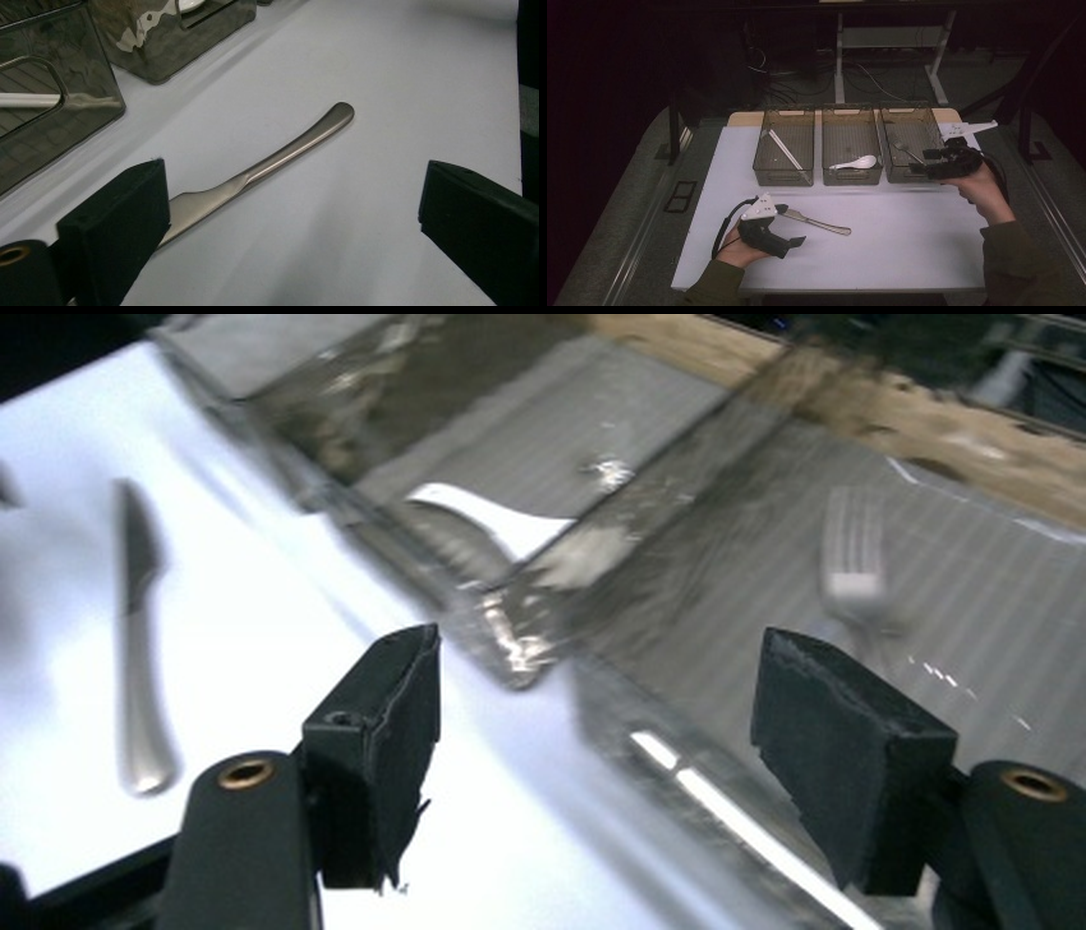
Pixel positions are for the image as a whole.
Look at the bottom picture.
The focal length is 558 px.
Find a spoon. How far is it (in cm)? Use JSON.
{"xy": [494, 516], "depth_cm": 29.4}
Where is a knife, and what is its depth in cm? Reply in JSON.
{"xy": [139, 649], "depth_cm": 28.5}
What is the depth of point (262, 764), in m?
0.07
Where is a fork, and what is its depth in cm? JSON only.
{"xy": [857, 572], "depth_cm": 26.0}
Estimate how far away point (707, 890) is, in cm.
19.5
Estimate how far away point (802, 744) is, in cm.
8.6
